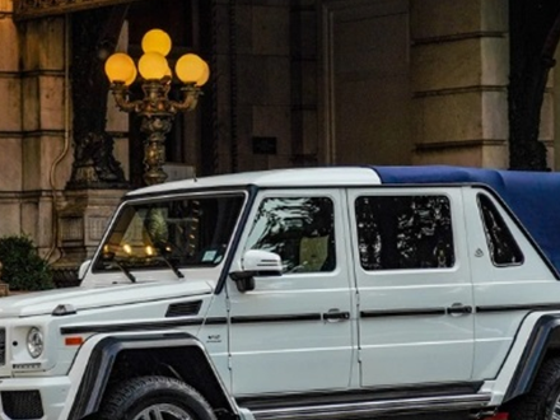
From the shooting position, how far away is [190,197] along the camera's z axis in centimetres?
1435

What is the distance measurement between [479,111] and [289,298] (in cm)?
775

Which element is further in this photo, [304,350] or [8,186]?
[8,186]

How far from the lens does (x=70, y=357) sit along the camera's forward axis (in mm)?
12951

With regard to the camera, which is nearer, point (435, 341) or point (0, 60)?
point (435, 341)

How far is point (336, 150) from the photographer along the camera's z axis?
920 inches

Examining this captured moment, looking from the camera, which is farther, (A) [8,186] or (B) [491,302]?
(A) [8,186]

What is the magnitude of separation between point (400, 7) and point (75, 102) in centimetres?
401

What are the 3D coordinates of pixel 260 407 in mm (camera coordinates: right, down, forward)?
(-124, 1241, 13574)

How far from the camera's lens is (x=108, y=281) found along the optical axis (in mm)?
14701

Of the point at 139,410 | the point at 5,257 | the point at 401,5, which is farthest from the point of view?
the point at 401,5

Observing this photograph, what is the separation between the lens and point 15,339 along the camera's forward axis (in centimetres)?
1310

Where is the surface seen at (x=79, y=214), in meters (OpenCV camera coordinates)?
(-1.82, 0.04, 19.73)

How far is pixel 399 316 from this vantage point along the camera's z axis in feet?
46.5

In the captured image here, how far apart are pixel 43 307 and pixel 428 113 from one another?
9.21 meters

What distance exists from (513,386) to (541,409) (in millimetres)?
242

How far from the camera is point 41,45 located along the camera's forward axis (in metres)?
20.0

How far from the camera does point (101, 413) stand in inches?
508

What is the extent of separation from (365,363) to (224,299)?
1118 millimetres

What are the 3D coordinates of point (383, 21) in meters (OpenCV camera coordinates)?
(1.08, -1.97, 22.62)

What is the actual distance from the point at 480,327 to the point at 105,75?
21.3ft

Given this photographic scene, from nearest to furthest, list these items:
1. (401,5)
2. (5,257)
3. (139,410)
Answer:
1. (139,410)
2. (5,257)
3. (401,5)

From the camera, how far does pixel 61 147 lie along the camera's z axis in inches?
791
